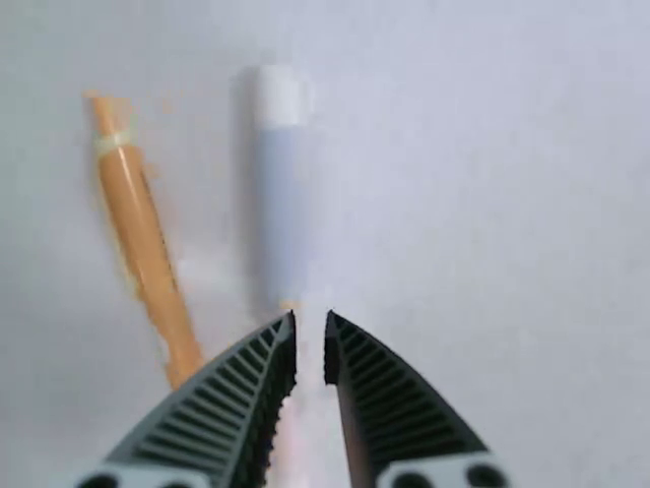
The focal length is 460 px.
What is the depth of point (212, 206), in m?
0.142
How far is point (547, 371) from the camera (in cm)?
16.5
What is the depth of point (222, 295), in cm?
15.1
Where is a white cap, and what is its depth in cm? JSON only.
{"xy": [281, 98], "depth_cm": 13.3}
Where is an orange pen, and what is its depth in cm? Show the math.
Position in the image: (143, 255)
Endpoints: (117, 245), (163, 232)
Size in the image = √((163 - 117)² + (245 - 232)²) = 48 px
True size ≈ 1.5 cm
Distance = focal length · true size / size in the image = 460 · 1.5 / 48 = 14.4 cm
